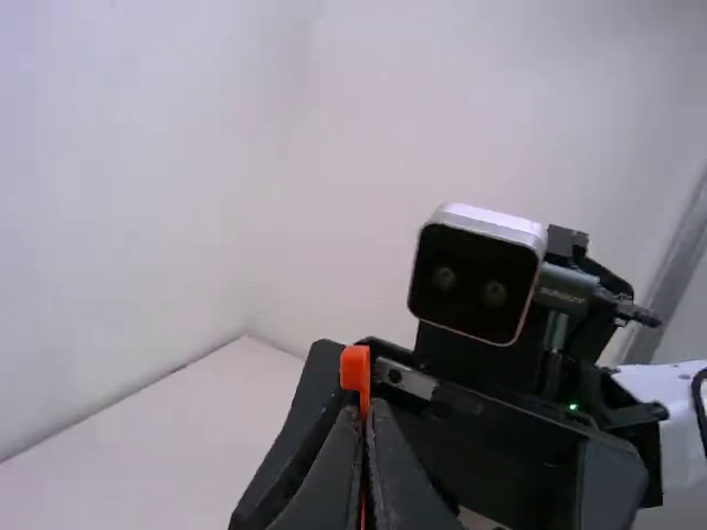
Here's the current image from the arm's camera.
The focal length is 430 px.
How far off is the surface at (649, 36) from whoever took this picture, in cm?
73.5
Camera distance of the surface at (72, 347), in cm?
59.3
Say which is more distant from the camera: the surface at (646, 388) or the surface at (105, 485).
surface at (105, 485)
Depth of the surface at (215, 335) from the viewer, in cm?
94.5
